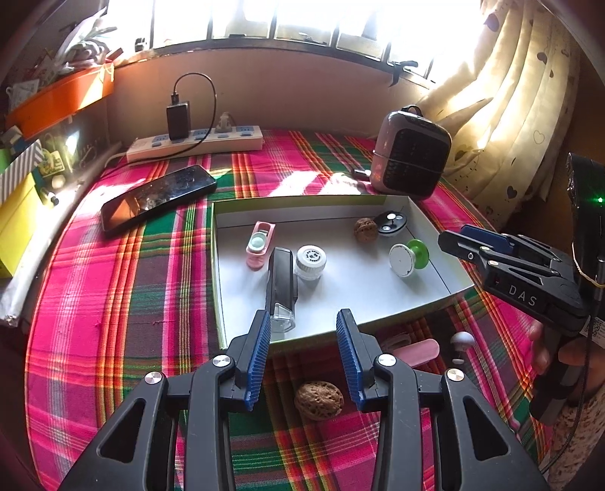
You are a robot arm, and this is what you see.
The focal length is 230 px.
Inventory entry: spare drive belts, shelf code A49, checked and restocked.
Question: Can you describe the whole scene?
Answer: A table with a colorful plaid cloth stands by a bright window with a patterned curtain, and a shallow white-lined box of small items sits in the middle. A phone, a power strip with a charger and a dark boxy device are around the box. Gripper jaws reach in from the bottom, and a hand holds another gripper-like device at the right.

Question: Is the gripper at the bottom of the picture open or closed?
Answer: The gripper is open.

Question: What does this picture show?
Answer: A robotic gripper reaches toward a shallow box of small objects on a table covered with a bright plaid cloth.

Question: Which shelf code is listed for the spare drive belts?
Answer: The shelf code is A49.

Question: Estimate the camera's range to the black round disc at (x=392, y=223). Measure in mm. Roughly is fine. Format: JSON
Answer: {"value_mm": 258}

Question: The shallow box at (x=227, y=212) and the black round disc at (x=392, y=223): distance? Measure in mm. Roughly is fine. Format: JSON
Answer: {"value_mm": 185}

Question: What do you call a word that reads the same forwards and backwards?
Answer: A palindrome

